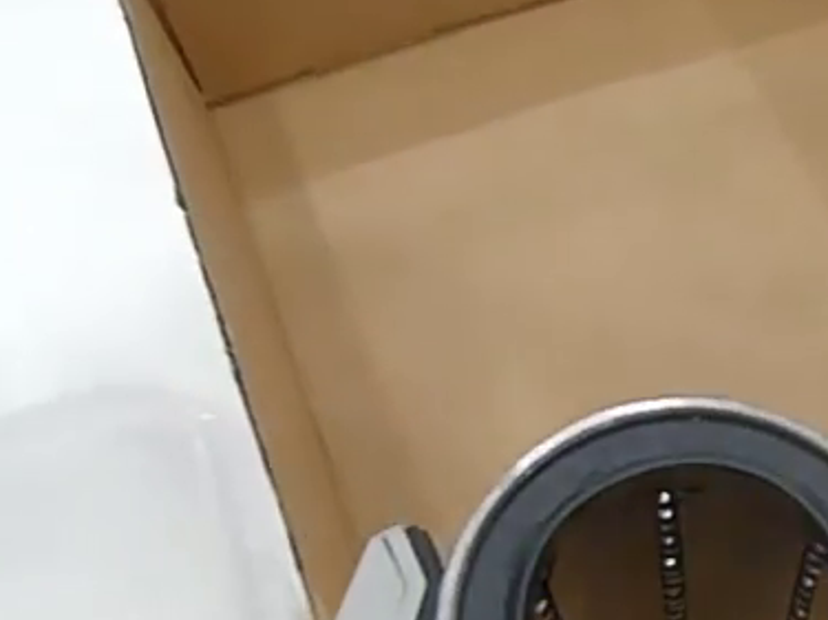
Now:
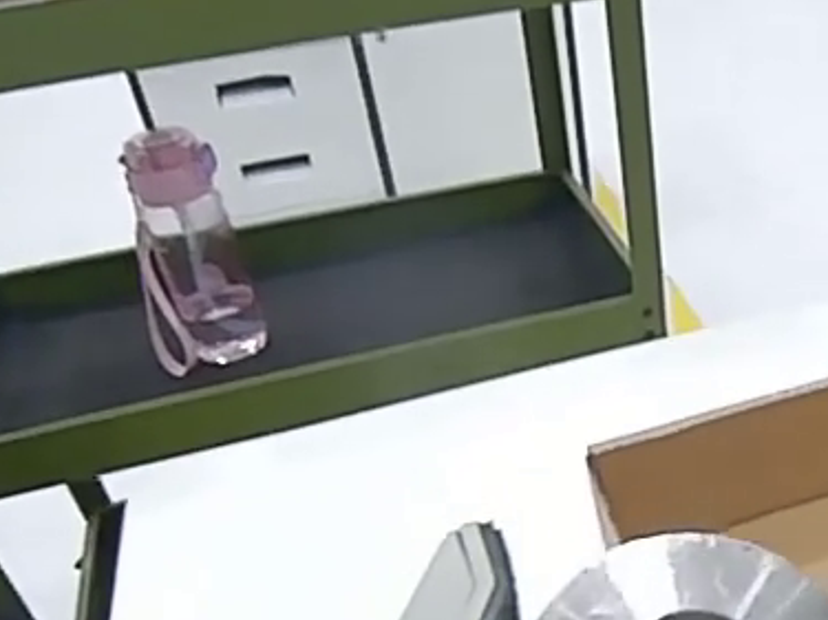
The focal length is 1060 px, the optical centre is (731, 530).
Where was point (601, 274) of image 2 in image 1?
out of view
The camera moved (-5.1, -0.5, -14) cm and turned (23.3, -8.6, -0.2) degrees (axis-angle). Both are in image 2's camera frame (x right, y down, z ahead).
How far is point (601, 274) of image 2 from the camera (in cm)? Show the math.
In image 1: out of view, so can't triangulate
Depth ≈ 108.1 cm
